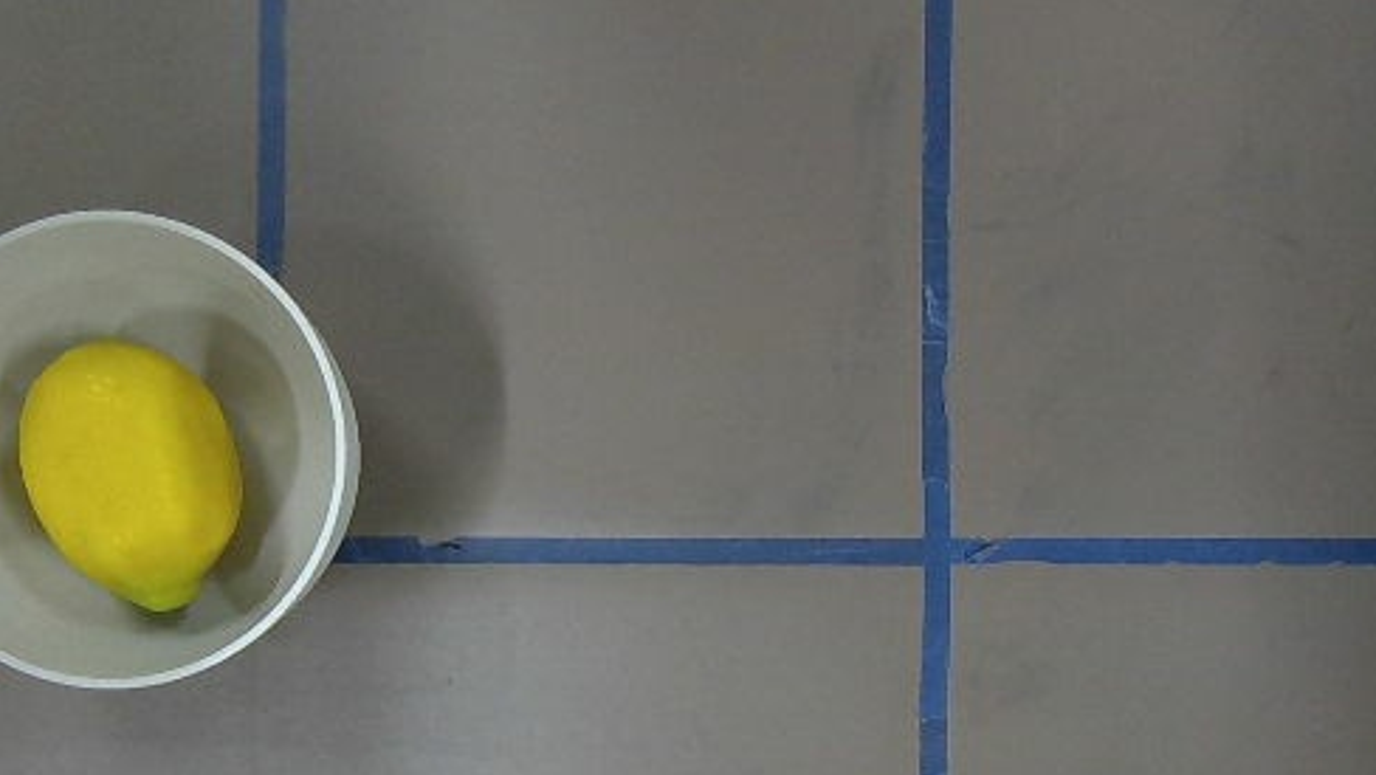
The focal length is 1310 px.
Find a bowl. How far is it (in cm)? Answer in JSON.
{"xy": [66, 280], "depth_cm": 43.3}
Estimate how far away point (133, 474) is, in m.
0.42
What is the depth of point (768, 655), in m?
0.48
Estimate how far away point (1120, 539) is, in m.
0.48
